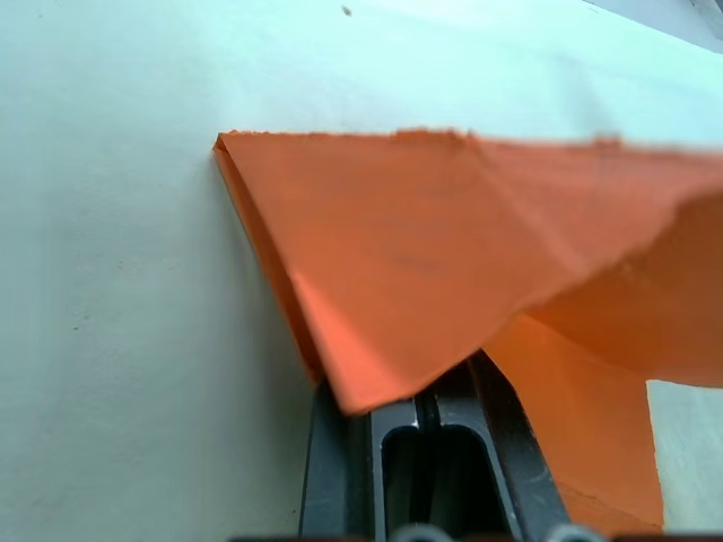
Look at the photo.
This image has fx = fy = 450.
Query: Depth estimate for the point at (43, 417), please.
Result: ~7.4 cm
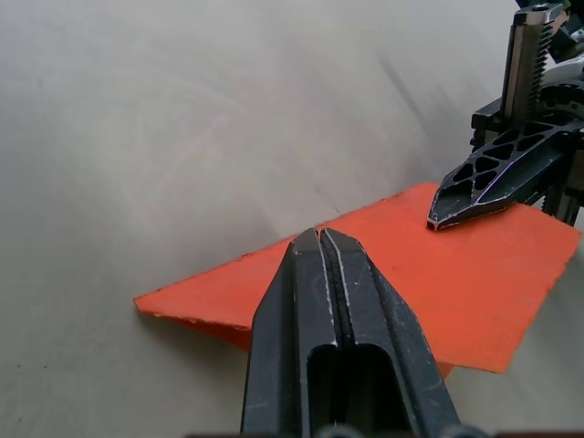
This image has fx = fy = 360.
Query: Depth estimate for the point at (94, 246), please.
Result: ~9.5 cm
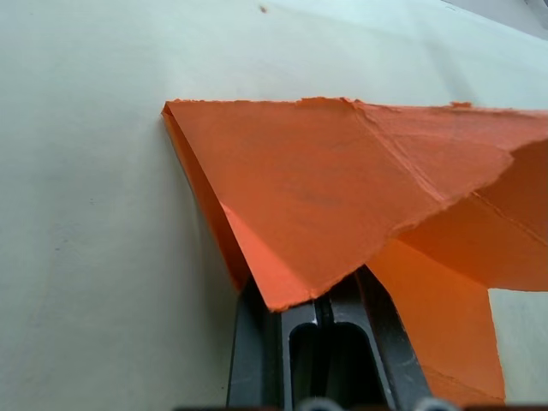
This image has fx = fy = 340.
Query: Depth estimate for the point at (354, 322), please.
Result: ~6.0 cm
